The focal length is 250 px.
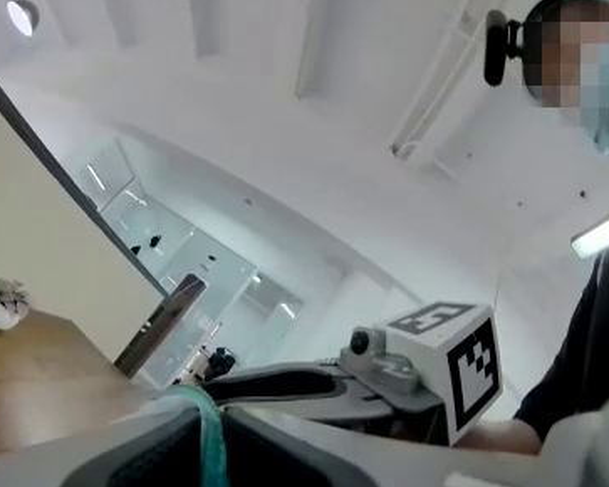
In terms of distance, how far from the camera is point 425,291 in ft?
6.852

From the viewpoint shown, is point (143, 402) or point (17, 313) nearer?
point (17, 313)

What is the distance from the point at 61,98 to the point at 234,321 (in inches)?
162.99

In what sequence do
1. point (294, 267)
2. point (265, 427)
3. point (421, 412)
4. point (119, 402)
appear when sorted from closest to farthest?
point (265, 427), point (421, 412), point (119, 402), point (294, 267)

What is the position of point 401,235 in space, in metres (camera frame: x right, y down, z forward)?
(0.831, -0.075, 2.266)

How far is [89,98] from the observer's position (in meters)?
2.276

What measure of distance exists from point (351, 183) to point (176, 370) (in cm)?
303.8

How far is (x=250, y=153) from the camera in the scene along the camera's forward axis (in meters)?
2.294

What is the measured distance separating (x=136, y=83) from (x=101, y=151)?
1.071 metres

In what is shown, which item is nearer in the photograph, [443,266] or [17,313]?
[17,313]

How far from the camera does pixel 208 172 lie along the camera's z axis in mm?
2271

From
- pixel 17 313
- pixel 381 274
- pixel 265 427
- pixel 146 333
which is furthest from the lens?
pixel 381 274

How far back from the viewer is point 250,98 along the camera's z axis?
106.02 inches

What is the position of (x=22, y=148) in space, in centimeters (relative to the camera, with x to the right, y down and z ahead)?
(-39.3, -17.0, 21.9)

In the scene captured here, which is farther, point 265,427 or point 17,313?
point 17,313

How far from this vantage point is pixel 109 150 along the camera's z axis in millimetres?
2856

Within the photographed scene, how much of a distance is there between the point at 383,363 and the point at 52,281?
63.3 centimetres

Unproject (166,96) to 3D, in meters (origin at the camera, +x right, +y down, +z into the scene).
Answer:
(-1.432, -1.776, 2.484)

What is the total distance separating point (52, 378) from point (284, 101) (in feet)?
10.227

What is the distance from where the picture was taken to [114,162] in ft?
10.026

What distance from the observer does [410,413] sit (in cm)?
12.4

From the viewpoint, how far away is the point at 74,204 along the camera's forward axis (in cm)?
36.9

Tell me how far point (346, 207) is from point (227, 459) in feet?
7.347
